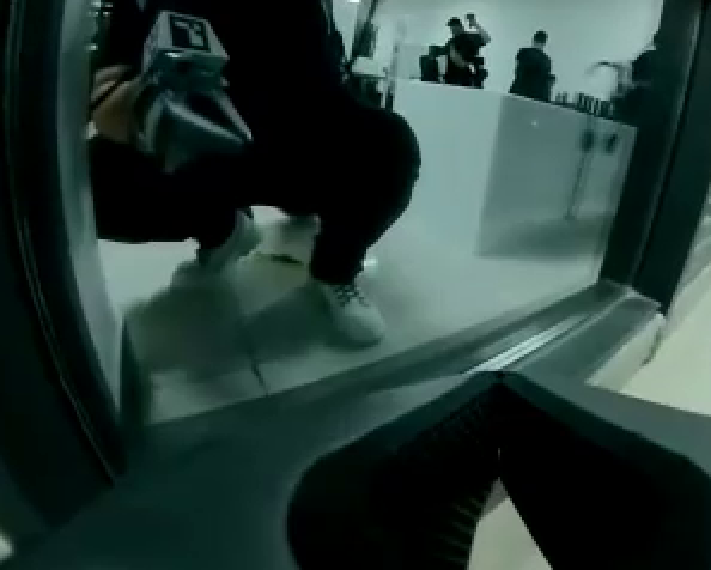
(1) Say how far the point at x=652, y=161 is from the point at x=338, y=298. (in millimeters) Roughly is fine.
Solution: 774 millimeters.
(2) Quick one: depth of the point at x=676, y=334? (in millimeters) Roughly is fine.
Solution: 763 millimeters.
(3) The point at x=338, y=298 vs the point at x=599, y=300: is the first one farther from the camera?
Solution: Yes.
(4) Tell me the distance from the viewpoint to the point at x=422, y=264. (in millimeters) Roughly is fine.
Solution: 1189 millimeters.
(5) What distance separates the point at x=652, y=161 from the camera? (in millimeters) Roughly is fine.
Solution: 543 millimeters.
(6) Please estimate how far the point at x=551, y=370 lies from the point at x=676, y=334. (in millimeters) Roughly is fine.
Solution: 637 millimeters.
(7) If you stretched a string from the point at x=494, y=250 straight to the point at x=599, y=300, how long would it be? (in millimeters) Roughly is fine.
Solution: 611 millimeters.
